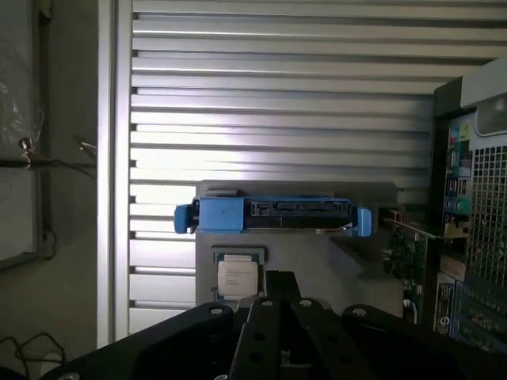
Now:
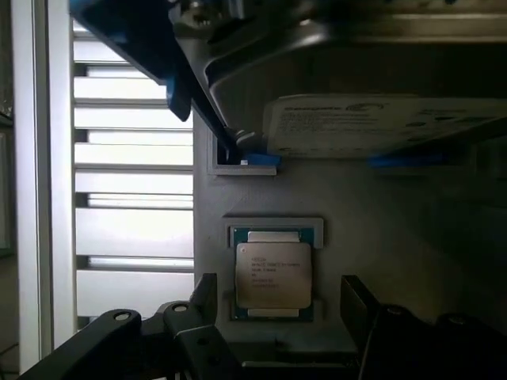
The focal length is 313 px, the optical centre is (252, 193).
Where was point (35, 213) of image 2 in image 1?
[106, 242]
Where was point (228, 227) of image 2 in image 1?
[214, 252]
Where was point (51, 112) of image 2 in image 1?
[117, 186]
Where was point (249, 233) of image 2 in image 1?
[225, 255]
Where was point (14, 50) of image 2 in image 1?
[98, 153]
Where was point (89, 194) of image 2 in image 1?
[137, 232]
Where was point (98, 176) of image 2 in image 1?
[142, 222]
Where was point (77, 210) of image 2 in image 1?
[130, 241]
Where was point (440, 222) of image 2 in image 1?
[328, 250]
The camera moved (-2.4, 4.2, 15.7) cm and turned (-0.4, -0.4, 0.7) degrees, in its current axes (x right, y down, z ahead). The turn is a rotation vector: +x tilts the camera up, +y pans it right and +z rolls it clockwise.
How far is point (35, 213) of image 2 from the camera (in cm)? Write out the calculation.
Match in image 1: (106, 242)
Lens distortion: small
With the camera's turn undone = (106, 242) rotated by (0.4, 0.4, -0.7) degrees = (109, 241)
Disparity in x = 109 - 35 = 74 px
Pixels from centre = 109 - 252 = -143 px
Depth = (focal length × move right - pixels from centre × move ahead) / disparity = (313 × (-2.4) - (-143) × 15.7) / 74 = (-751.2 - (-2245.1)) / 74 = 1493.9 / 74 = 20.2 cm
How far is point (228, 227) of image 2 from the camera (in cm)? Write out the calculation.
Match in image 1: (214, 252)
Lens distortion: small
With the camera's turn undone = (214, 252) rotated by (0.4, 0.4, -0.7) degrees = (217, 250)
Disparity in y = 250 - 227 = 23 px
Pixels from centre = 250 - 193 = 57 px
Depth = (focal length × move down - pixels from centre × move ahead) / disparity = (313 × 4.2 - 57 × 15.7) / 23 = (1314.6 - 894.9) / 23 = 419.7 / 23 = 18.2 cm
